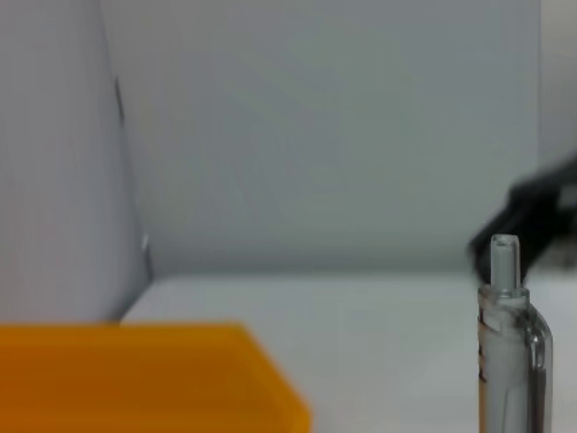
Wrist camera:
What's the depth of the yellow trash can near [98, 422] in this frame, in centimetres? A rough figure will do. 49 cm.
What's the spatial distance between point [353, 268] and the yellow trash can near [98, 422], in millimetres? 371 mm.
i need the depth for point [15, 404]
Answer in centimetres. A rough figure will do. 50 cm.
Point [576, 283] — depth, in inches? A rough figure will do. 28 in.
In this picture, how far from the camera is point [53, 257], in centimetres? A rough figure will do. 66 cm.
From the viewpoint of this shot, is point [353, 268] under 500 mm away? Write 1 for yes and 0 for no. 0
